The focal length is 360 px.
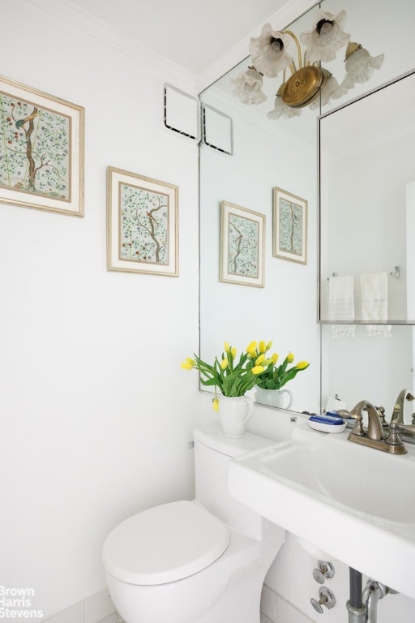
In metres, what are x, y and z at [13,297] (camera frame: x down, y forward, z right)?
(-0.05, 1.29, -0.70)

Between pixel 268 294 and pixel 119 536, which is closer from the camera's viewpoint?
pixel 119 536

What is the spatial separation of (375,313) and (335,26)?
99 cm

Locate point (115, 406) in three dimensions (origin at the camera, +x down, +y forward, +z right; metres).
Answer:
(0.41, 1.54, -0.40)

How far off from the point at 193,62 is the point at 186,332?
1.34 meters

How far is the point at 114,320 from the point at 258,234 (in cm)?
76

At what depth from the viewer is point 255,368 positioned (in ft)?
4.46

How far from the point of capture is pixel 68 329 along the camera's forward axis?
1.41 metres

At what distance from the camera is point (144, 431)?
1628 millimetres

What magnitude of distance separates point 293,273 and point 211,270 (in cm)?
48

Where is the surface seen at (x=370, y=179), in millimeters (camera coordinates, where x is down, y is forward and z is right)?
(-460, 1246, 568)

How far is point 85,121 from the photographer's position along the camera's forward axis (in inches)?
57.9

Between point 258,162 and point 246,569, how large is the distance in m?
1.66

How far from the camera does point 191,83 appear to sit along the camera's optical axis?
1864mm

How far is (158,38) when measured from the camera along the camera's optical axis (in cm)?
160

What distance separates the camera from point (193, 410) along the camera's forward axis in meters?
1.83

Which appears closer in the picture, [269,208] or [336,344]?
[336,344]

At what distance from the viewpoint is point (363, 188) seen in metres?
1.27

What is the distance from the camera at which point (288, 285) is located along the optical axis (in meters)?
1.52

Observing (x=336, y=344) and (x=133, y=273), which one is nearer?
(x=336, y=344)

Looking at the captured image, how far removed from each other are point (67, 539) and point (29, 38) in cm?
191
